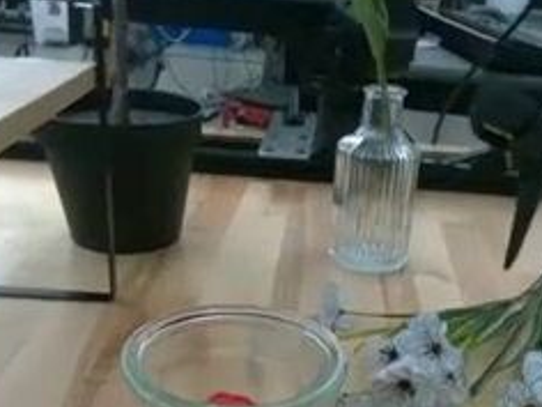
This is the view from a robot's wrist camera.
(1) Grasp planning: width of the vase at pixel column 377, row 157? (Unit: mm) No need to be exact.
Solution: I'd estimate 56 millimetres.
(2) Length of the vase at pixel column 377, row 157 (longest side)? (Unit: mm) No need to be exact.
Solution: 130 millimetres, roughly.
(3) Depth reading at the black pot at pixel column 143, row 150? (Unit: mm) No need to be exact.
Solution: Depth: 499 millimetres.
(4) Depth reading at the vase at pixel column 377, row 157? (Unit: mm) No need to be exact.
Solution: The vase at pixel column 377, row 157 sits about 498 millimetres away.
